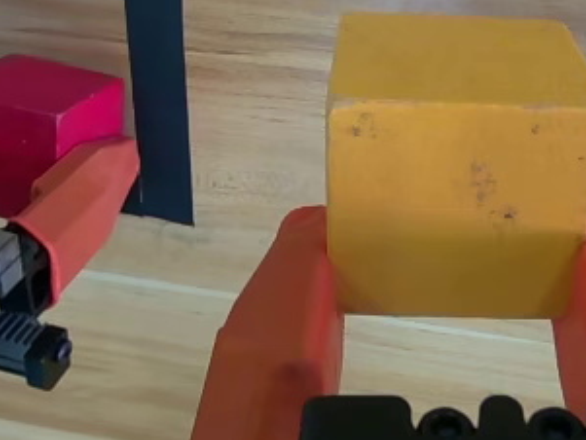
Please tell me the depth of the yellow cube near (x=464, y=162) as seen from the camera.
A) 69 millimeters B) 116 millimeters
B) 116 millimeters
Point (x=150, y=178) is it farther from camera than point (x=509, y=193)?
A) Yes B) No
A) Yes
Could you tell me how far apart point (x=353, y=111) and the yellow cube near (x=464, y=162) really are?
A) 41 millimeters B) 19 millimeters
B) 19 millimeters
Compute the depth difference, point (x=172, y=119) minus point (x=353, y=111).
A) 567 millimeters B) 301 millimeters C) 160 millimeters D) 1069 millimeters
C) 160 millimeters
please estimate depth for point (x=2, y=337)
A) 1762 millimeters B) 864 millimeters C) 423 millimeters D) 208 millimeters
D) 208 millimeters
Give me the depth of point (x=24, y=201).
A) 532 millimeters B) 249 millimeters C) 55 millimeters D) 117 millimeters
B) 249 millimeters
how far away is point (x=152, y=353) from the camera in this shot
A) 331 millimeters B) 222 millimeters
A) 331 millimeters
